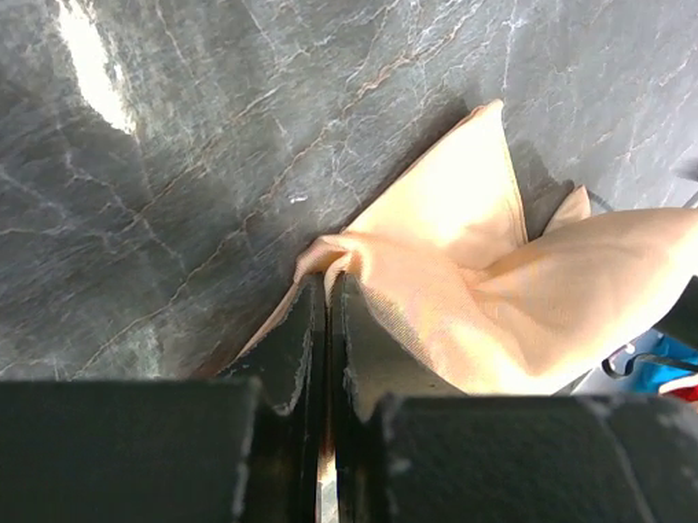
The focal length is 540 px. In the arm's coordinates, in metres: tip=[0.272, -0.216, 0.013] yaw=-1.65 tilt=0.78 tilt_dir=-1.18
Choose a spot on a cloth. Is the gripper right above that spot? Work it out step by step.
Cloth: pixel (507, 313)
Where the gripper would land: (309, 271)
Gap right in the picture ≈ 0.060 m
Gap up in the picture ≈ -0.031 m
Picture right, in the arm's axes = (cos(yaw), sin(yaw)) = (cos(-1.65), sin(-1.65)) = (-0.079, -0.997)
Picture up, in the arm's axes = (-sin(yaw), cos(yaw)) = (0.997, -0.079)
Move = gap right × picture right + gap up × picture up = 0.060 × (-0.079, -0.997) + (-0.031) × (0.997, -0.079) = (-0.036, -0.057) m
Goal = tip + move = (0.272, -0.216) + (-0.036, -0.057) = (0.236, -0.273) m
Distance to move = √((-0.036)² + (-0.057)²) = 0.067 m
Lined up (within 0.02 m)? 0.067 ≥ 0.02, so no
